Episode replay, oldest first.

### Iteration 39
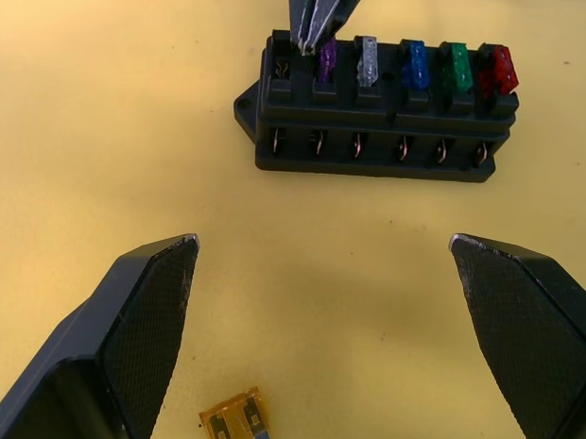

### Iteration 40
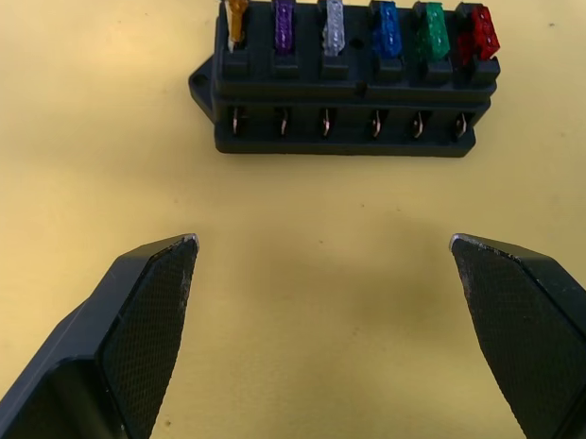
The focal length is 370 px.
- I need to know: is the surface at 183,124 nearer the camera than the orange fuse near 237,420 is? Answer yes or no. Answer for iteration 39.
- No.
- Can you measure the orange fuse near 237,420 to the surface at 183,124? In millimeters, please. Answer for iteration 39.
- 111 millimetres.
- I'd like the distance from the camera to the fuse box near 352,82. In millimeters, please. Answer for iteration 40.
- 112 millimetres.
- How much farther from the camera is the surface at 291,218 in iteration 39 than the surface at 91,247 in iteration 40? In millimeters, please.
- 23 millimetres.
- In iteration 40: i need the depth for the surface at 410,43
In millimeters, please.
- 118 millimetres.
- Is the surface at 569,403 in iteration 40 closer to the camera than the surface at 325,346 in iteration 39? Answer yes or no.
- Yes.
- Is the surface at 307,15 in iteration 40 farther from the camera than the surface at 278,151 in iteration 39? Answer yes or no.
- No.
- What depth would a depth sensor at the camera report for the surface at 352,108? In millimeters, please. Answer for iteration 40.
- 117 millimetres.
